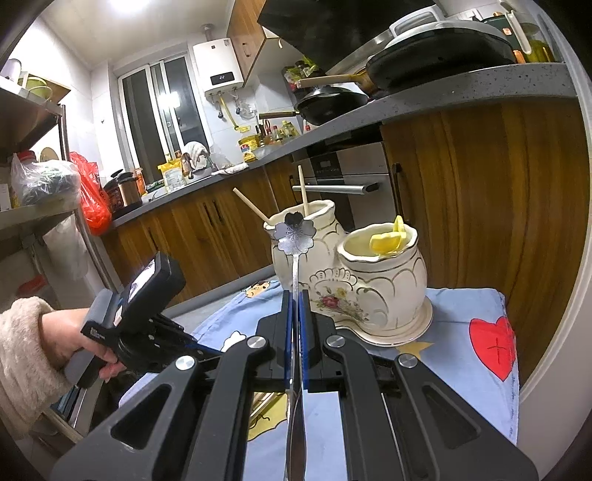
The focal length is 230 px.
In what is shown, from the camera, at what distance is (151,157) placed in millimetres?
1644

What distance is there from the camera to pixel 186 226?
4.240 feet

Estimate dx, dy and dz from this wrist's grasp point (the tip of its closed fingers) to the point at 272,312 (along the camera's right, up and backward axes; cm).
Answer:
(-3.3, -7.3, -21.3)

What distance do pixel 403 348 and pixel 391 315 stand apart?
5.9cm

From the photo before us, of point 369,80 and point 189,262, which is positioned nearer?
point 369,80

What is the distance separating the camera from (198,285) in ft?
4.603

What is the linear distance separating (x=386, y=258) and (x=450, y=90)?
0.283 metres

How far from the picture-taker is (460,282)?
0.372 m

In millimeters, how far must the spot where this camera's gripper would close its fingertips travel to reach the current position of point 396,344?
138

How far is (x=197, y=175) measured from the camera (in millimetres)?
1564

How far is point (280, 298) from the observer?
368 millimetres

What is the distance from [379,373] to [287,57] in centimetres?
177.3

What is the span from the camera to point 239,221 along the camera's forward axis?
4.634 feet

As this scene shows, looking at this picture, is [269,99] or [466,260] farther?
[269,99]

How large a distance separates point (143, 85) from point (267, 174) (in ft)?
5.422

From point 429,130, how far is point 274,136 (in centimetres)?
144.3

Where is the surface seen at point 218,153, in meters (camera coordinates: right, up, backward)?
(-0.593, 0.703, -1.641)

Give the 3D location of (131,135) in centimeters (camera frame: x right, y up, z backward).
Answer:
(-147.4, 96.9, -151.1)

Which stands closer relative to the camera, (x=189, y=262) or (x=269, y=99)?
(x=189, y=262)

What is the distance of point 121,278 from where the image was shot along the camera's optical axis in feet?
3.888

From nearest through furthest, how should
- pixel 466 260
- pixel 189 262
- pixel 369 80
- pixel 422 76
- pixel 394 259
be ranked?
pixel 394 259
pixel 422 76
pixel 466 260
pixel 369 80
pixel 189 262

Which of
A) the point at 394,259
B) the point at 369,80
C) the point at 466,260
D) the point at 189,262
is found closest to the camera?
the point at 394,259

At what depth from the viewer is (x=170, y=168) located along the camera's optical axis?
1594 millimetres

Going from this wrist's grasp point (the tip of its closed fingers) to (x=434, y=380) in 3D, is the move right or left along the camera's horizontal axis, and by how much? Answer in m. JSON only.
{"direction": "right", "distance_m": 0.044}

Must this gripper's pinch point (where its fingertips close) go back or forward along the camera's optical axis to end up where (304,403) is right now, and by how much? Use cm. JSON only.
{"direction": "forward", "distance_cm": 5.4}

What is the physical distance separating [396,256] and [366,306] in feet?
0.178

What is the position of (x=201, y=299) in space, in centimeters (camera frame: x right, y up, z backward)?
(-62.5, -38.6, -143.0)
